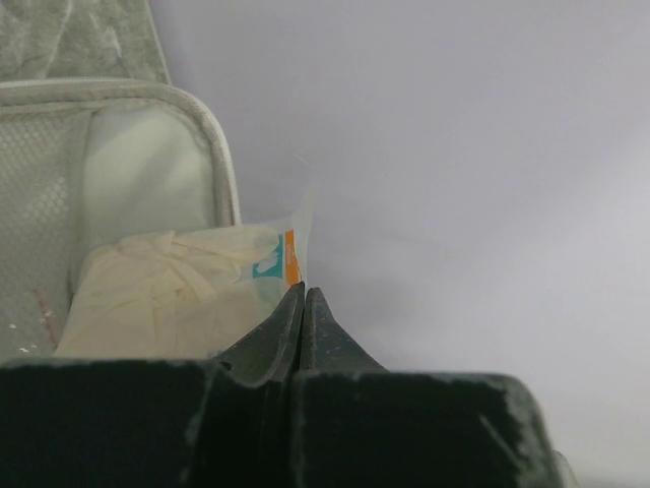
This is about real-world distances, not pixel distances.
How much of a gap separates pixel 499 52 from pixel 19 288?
1.339 feet

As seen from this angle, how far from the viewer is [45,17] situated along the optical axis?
0.380 m

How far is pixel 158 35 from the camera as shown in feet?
1.628

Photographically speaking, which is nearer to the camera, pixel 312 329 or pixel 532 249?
pixel 312 329

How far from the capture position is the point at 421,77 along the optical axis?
0.404 metres

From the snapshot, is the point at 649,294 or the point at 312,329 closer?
the point at 312,329

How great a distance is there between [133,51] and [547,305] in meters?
0.553

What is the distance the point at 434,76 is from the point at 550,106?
11.3 cm

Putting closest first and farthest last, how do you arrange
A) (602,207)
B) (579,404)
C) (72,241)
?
(72,241) < (602,207) < (579,404)

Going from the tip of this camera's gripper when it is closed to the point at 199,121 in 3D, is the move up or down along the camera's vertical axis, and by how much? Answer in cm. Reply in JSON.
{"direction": "up", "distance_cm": 7.9}

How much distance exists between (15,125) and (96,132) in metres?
0.036

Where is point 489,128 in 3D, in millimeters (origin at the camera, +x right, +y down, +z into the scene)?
(164, -117, 393)

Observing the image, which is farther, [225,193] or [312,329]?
[225,193]

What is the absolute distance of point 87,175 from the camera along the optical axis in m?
0.188

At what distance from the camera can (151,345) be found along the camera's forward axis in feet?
0.535

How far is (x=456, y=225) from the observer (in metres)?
0.442

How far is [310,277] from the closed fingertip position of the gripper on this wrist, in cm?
41.0

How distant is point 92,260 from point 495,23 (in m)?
0.381

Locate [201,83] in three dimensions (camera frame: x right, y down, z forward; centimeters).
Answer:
(-16.2, -21.6, 52.6)

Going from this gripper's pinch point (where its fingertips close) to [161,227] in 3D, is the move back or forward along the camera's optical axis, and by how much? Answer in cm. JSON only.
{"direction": "forward", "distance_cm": 4.5}

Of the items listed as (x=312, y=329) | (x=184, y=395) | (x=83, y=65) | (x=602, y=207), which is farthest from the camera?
(x=83, y=65)

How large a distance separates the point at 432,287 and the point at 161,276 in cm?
37.0

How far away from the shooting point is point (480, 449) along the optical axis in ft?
0.098

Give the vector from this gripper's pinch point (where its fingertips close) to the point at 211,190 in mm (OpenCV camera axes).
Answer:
(-49, -45, 47)

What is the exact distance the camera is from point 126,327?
16.6 cm

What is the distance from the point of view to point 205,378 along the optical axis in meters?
0.035

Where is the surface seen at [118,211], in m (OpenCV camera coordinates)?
(-0.100, -0.017, 0.193)
